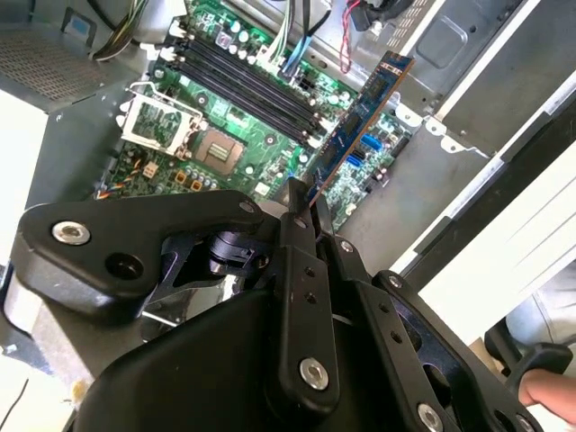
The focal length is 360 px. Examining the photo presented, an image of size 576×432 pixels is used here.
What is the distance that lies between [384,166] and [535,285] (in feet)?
1.05

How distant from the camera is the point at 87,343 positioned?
0.06 meters

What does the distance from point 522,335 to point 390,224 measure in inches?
35.27

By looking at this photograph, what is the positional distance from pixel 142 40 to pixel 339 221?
26.5 centimetres

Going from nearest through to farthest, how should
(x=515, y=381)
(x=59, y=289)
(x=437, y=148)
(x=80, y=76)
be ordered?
(x=59, y=289) → (x=80, y=76) → (x=437, y=148) → (x=515, y=381)

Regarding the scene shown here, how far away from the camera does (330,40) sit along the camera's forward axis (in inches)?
12.58

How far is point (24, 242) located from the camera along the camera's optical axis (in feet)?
0.21

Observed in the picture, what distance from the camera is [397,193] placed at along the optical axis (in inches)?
13.30

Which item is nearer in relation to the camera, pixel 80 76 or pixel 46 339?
pixel 46 339

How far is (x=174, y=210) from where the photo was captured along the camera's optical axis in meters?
0.09

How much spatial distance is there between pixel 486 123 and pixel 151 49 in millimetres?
286

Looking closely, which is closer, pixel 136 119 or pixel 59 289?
pixel 59 289

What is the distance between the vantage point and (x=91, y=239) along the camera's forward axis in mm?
71

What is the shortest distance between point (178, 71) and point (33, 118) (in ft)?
0.47

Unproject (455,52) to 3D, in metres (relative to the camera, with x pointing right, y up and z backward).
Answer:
(0.157, 0.151, -0.327)

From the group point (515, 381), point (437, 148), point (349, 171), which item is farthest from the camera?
point (515, 381)

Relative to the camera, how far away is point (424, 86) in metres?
0.34

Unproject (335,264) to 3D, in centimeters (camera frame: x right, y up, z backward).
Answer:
(1.6, -1.6, -11.5)

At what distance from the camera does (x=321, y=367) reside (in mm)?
66

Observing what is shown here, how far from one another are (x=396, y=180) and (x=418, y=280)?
0.13 meters

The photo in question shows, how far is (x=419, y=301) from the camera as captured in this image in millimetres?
112

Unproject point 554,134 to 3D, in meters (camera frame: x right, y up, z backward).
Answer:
(0.150, 0.045, -0.197)

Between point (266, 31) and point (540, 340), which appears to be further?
point (540, 340)
